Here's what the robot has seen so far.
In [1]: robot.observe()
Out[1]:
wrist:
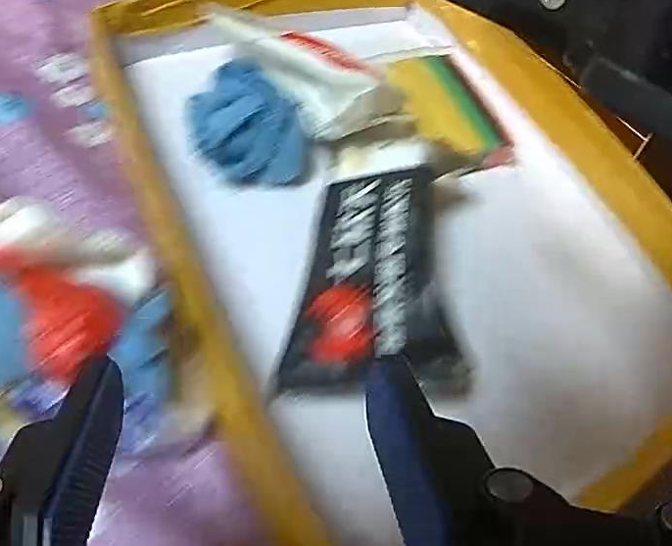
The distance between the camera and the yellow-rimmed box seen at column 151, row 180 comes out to twenty-two centimetres.
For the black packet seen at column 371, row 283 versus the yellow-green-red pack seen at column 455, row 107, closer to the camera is the black packet.
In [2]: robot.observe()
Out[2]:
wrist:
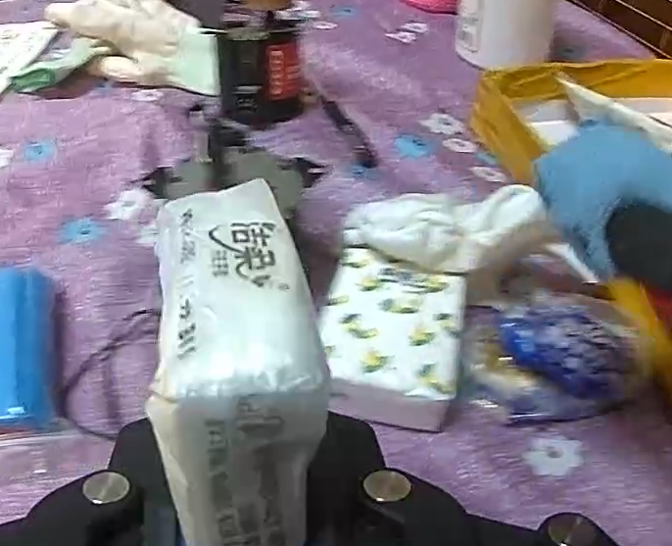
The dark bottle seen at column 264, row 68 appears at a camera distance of thirty-five centimetres.
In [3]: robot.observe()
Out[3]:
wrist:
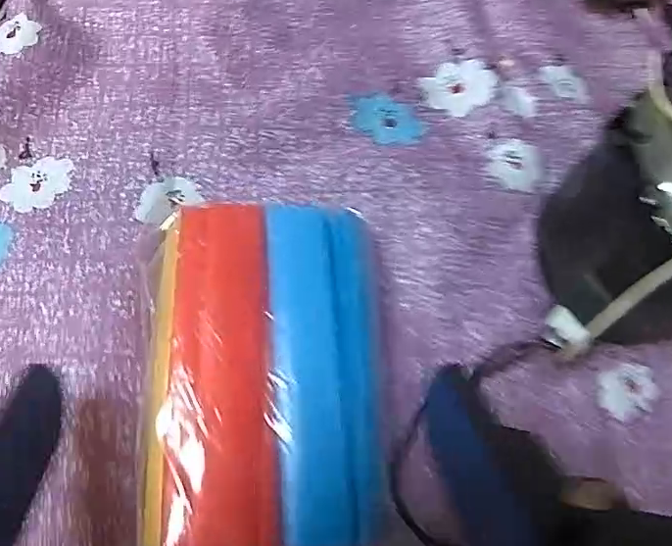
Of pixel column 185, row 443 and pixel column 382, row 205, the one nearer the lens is pixel column 185, row 443.
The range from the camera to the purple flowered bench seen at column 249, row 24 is nineteen centimetres.
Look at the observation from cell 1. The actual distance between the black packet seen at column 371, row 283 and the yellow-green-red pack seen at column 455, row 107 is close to fourteen centimetres.
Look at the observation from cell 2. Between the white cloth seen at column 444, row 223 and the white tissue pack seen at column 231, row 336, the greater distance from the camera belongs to the white cloth.
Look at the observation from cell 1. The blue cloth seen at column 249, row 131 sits twenty-six centimetres from the camera.
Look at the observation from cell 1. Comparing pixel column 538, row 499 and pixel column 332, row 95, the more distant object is pixel column 332, row 95.
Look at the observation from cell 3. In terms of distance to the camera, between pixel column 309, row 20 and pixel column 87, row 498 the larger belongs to pixel column 309, row 20.
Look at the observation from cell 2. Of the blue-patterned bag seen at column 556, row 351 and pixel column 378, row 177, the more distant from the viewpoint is pixel column 378, row 177.
